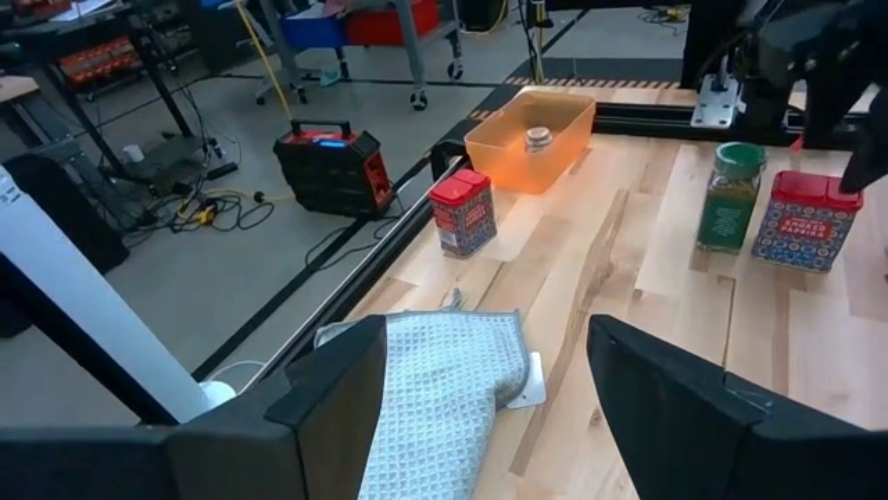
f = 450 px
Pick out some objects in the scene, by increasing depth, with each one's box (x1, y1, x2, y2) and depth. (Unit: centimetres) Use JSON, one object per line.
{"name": "light blue cloth", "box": [359, 308, 529, 500], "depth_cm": 38.7}
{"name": "red spice container", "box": [752, 171, 863, 272], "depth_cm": 41.0}
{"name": "green lid spice jar", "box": [697, 143, 767, 253], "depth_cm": 42.6}
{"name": "red spice container", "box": [430, 169, 497, 258], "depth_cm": 50.4}
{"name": "orange plastic bin", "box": [465, 90, 595, 194], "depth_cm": 60.9}
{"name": "small glass jar", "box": [524, 126, 552, 154], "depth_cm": 62.1}
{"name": "black red power station", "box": [273, 121, 394, 219], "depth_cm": 215.5}
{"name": "metal cart", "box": [4, 3, 223, 196], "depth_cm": 259.9}
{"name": "blue plastic bin", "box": [280, 15, 347, 49], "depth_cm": 343.7}

